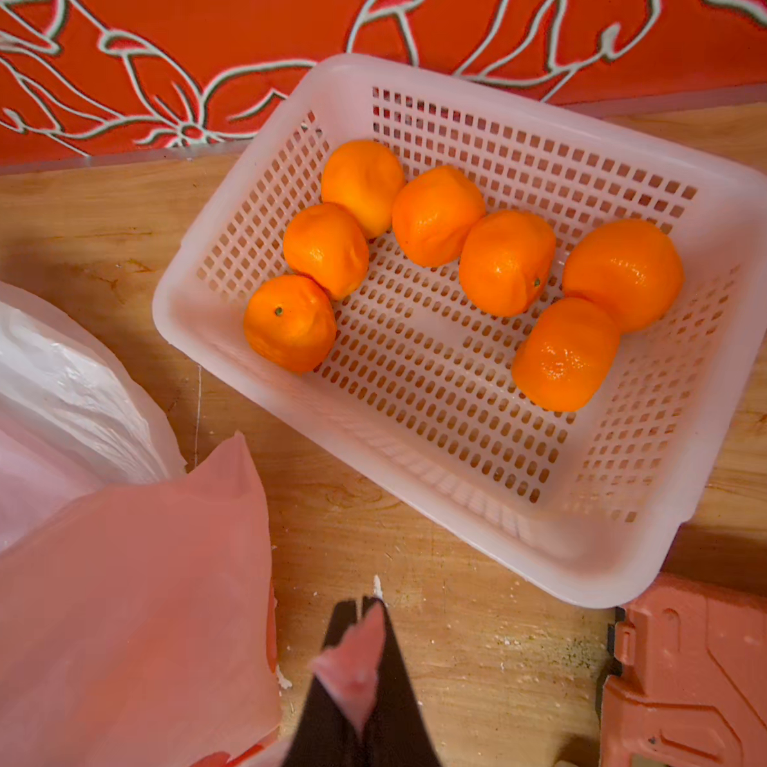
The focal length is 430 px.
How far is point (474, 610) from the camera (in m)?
0.310
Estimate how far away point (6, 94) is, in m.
0.496
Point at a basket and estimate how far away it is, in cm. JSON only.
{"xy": [569, 494], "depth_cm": 30.9}
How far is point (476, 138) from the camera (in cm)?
34.7
